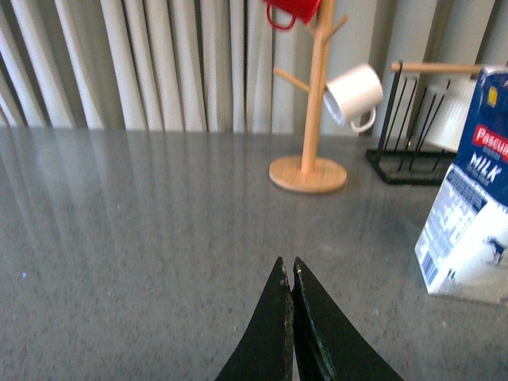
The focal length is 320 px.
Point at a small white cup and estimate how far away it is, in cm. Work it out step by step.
Location: (353, 94)
Edges: (332, 115), (381, 86)
Size in the image = √((381 − 332)² + (115 − 86)²) = 57 px
Real size ≈ 7.9 cm
Depth = focal length × real size / size in the image = 320 × 7.9 / 57 = 44.4 cm
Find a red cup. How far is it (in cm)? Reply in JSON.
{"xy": [302, 11], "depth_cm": 38.8}
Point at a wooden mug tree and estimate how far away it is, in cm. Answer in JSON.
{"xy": [305, 174], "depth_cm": 50.7}
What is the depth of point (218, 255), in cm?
34.6
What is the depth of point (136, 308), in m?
0.28
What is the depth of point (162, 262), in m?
0.33
